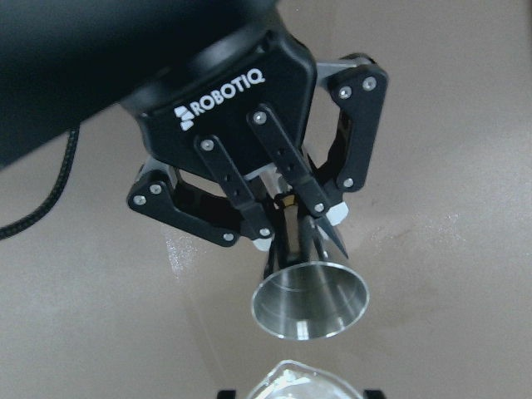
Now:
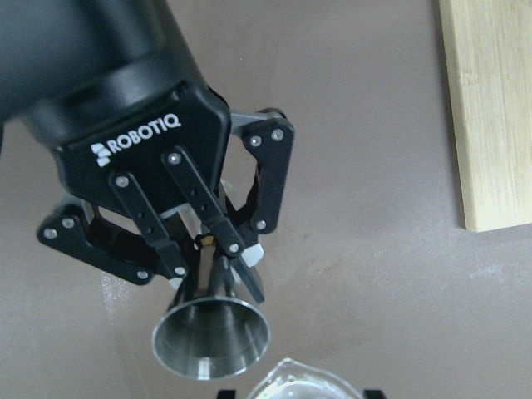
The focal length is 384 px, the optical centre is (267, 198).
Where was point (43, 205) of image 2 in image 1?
[108, 179]
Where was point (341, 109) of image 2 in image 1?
[412, 58]
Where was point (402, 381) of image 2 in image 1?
[481, 350]
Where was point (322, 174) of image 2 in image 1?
[391, 133]
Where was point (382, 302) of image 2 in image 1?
[459, 270]
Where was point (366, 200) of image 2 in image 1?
[442, 160]
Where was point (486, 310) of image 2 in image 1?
out of view
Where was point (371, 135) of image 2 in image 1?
[448, 85]
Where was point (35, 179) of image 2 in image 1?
[98, 153]
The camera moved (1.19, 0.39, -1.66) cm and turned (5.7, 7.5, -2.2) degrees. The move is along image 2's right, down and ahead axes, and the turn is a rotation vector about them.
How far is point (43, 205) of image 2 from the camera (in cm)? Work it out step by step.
Same point in image 1: (108, 179)
Lens distortion: small
Without the rotation = (108, 179) rotated by (-5.7, -7.5, 2.2) degrees = (46, 210)
Parallax in y = 210 - 205 = 5 px, too small to triangulate
Depth ≈ 33.7 cm
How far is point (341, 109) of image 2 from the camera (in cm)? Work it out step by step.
Same point in image 1: (412, 58)
Lens distortion: small
Without the rotation = (412, 58) rotated by (-5.7, -7.5, 2.2) degrees = (358, 109)
Parallax in x = 358 - 341 = 17 px
Pixels from centre = 358 - 267 = 91 px
Depth = (focal length * move right - pixels from centre * move ahead) / parallax = (384 * 1.19 - 91 * (-1.66)) / 17 = (456.96 - (-151.06)) / 17 = 608.02 / 17 = 35.8 cm
